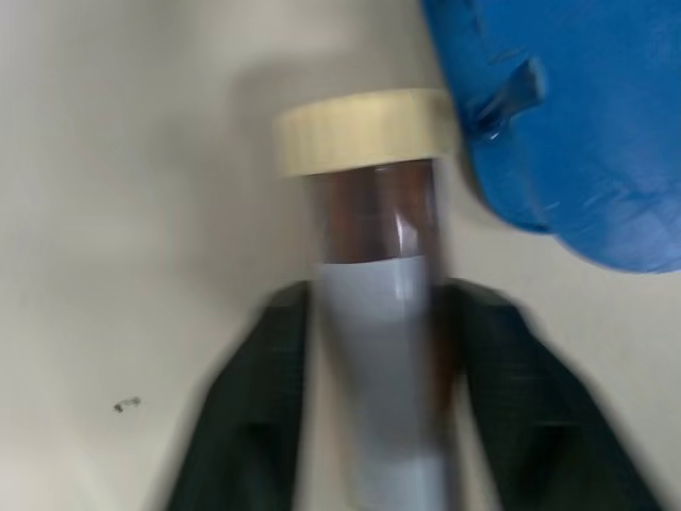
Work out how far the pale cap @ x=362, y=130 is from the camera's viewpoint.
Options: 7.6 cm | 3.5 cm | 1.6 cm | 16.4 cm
7.6 cm
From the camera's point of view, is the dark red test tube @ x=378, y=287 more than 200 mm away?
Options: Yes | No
No
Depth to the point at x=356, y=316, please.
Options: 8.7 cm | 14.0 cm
8.7 cm
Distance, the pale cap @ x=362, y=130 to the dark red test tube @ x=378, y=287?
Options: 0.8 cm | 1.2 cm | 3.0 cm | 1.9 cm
3.0 cm
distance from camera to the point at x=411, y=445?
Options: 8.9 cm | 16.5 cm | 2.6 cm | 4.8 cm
8.9 cm
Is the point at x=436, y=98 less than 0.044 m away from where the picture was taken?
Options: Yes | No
No
